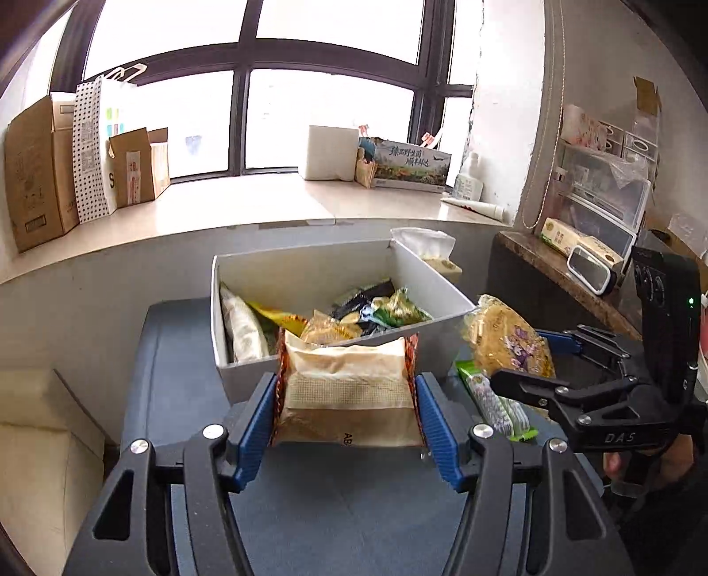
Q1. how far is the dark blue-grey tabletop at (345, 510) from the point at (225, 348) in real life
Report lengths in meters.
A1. 0.202 m

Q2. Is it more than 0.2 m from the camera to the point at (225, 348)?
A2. Yes

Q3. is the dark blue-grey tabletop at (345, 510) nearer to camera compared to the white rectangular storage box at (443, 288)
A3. Yes

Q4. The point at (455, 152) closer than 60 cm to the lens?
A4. No

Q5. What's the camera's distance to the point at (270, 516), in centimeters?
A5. 19.5 cm

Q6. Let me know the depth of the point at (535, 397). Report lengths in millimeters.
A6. 125 mm

